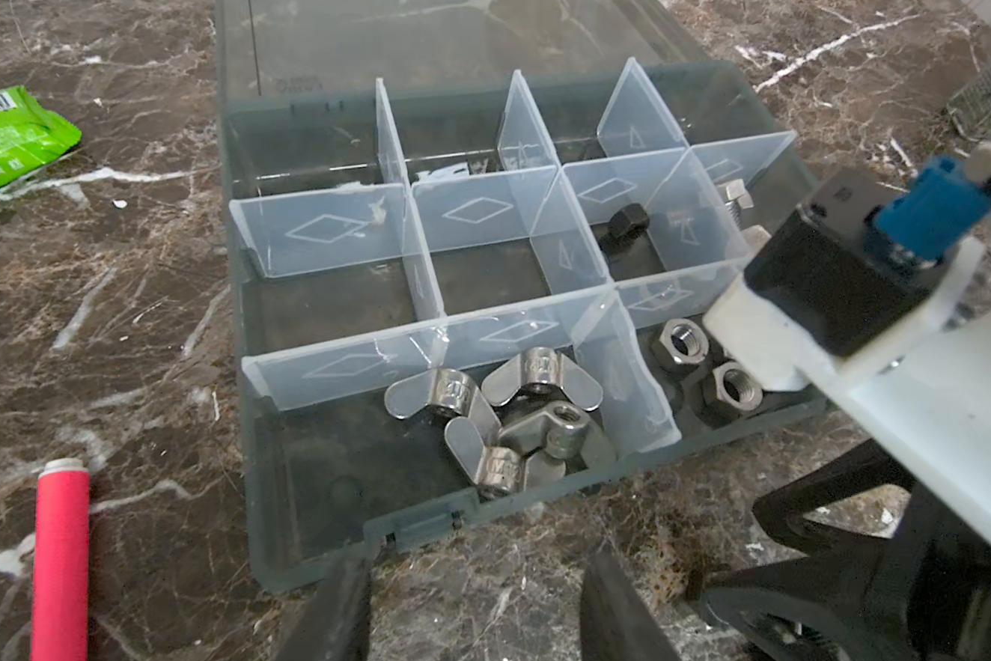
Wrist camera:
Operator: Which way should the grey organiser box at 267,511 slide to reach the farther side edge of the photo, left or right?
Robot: right
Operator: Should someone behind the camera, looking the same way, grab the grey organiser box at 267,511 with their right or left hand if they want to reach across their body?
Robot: right
